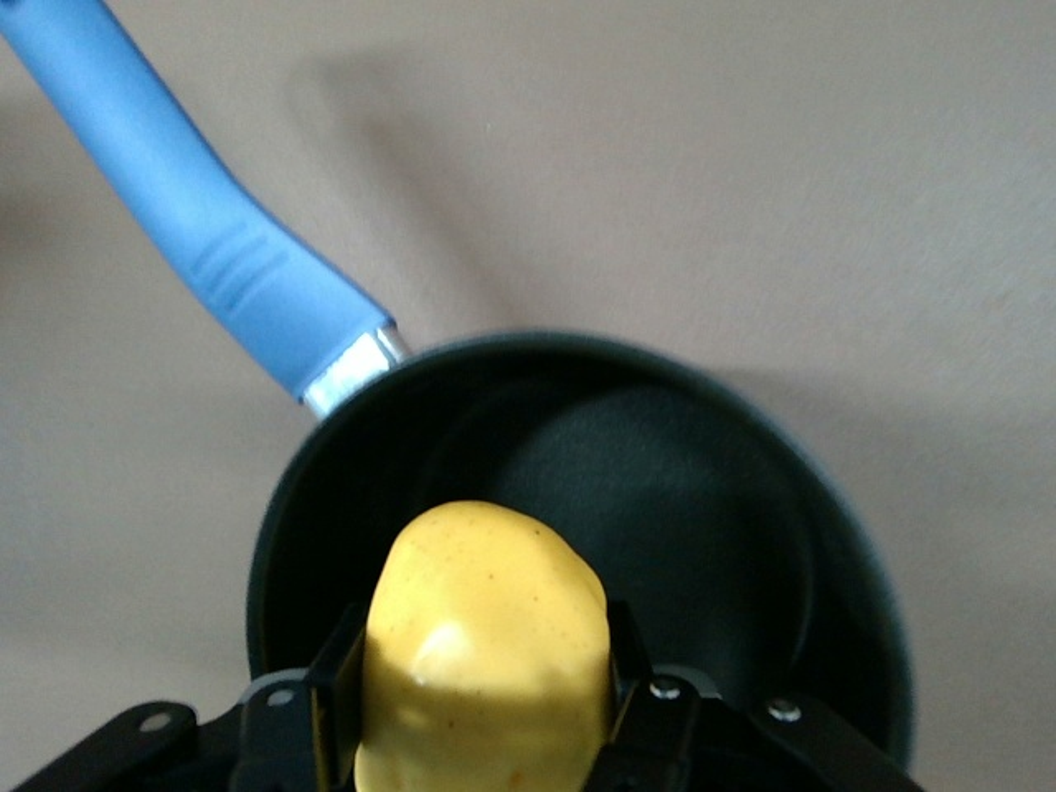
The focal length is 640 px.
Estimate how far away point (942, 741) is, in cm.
20.6
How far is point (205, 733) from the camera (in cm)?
11.0
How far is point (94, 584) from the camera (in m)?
0.308
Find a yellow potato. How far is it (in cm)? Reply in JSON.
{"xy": [485, 655], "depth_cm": 12.2}
